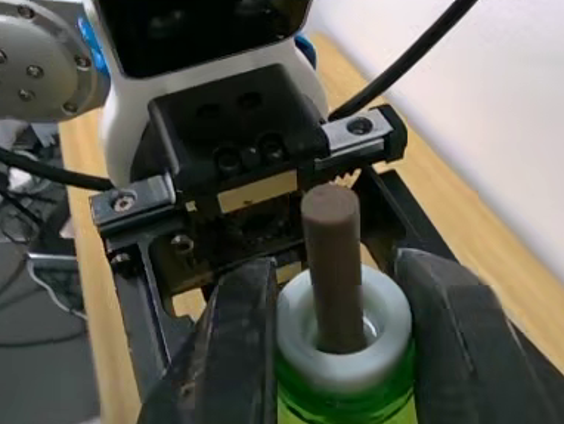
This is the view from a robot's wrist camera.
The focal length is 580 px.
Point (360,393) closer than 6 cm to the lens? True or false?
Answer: False
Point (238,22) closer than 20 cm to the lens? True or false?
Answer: True
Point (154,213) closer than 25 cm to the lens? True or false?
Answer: True
